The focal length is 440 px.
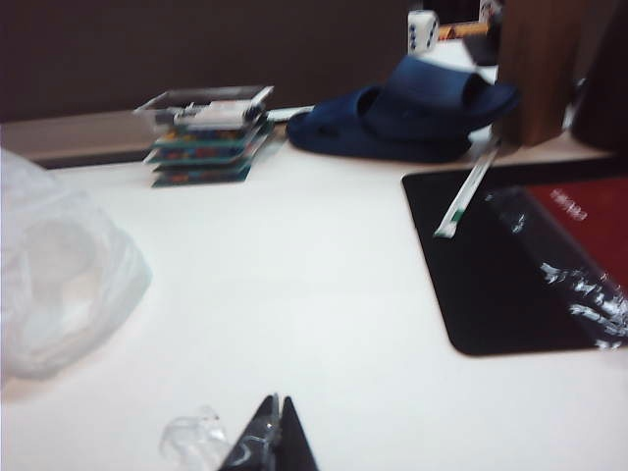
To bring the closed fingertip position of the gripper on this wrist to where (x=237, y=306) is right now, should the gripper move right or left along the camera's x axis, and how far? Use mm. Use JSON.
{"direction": "left", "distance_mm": 60}

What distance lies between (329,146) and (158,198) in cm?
23.8

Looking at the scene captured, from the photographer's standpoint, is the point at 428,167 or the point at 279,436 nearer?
the point at 279,436

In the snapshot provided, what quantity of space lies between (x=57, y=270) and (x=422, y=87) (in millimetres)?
453

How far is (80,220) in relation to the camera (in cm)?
41.0

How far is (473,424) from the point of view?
265mm

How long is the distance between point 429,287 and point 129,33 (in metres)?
0.622

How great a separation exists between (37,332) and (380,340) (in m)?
0.288

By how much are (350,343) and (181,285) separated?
176 millimetres

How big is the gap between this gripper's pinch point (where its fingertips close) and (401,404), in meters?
0.208

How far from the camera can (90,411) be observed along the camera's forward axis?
0.303 meters

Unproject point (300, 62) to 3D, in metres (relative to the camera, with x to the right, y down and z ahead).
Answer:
(-0.030, -0.276, 0.718)

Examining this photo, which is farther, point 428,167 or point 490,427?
point 428,167

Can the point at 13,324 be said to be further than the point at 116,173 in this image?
No

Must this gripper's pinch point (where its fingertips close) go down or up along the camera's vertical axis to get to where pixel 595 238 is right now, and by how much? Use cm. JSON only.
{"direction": "up", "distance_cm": 3.3}

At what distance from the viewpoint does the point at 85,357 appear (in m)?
0.347

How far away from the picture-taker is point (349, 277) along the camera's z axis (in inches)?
15.51

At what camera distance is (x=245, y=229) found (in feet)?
1.593

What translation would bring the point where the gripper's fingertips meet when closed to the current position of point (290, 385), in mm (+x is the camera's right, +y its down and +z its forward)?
(-11, 65, 208)

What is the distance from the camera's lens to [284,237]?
461mm

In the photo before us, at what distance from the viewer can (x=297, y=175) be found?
587 millimetres

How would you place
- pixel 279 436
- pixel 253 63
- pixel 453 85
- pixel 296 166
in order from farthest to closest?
pixel 253 63 → pixel 296 166 → pixel 453 85 → pixel 279 436

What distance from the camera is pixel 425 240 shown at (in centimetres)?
42.4

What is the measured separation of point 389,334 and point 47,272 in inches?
13.84

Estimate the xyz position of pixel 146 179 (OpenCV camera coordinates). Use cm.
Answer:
(-24.5, -7.8, 63.3)

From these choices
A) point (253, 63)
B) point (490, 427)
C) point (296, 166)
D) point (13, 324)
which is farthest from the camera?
point (253, 63)

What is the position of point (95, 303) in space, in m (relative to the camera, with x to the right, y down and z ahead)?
(-0.180, 0.056, 0.361)
